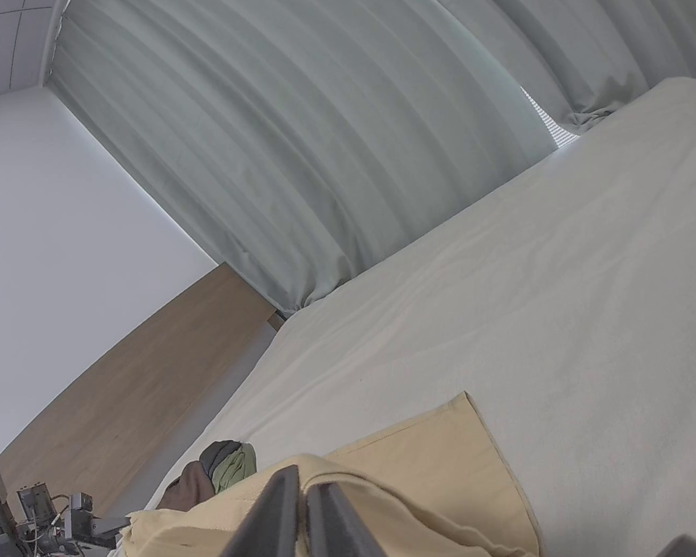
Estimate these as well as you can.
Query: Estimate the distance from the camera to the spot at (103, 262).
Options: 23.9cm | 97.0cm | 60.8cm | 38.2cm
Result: 97.0cm
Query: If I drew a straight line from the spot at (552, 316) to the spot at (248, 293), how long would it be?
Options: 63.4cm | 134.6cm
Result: 134.6cm
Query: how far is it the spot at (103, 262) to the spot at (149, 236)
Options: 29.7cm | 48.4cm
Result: 29.7cm
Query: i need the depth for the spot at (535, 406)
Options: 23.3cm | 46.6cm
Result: 23.3cm
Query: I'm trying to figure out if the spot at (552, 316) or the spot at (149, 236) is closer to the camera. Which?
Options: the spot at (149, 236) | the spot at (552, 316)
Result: the spot at (552, 316)
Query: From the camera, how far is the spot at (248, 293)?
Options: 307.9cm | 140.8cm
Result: 140.8cm
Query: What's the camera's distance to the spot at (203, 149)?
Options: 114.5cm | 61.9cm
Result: 114.5cm
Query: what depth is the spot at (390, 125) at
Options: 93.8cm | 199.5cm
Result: 93.8cm
